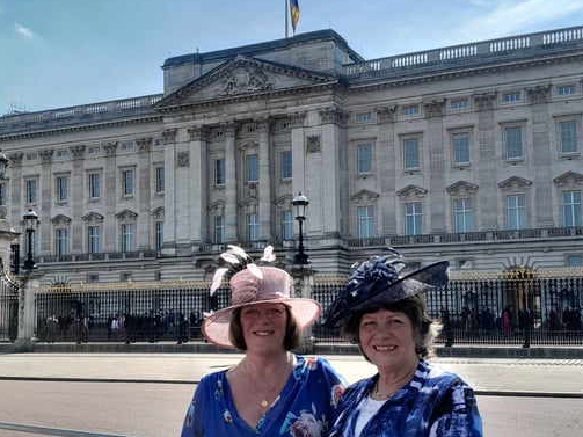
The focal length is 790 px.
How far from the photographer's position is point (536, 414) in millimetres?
11948

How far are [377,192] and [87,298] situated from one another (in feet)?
87.5

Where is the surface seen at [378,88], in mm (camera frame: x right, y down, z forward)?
(5900, -8830, 54220)

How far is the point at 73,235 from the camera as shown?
65.1 meters

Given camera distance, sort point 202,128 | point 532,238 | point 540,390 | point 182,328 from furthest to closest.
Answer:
point 202,128
point 532,238
point 182,328
point 540,390

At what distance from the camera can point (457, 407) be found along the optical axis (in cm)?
263

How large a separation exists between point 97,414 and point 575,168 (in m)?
42.6

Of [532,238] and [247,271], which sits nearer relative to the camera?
[247,271]

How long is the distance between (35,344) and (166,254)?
1159 inches

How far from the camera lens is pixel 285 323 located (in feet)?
11.2

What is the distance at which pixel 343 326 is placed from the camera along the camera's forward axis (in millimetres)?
3145

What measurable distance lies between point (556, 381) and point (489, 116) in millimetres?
37161

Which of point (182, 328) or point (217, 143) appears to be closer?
point (182, 328)

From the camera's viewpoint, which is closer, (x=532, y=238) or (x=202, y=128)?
(x=532, y=238)

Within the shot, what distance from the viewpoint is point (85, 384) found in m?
17.4

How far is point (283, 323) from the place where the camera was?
3397 millimetres

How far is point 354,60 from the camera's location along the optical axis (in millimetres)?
59218

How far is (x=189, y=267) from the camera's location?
5707cm

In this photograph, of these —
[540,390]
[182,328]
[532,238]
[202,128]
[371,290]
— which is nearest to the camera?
[371,290]

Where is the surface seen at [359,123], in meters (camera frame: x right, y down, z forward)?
(4.72, -6.58, 55.10)

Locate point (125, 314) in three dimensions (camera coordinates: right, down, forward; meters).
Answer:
(-6.35, 3.68, 29.92)

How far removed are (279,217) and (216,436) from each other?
2100 inches

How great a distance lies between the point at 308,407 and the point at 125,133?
62.2 m
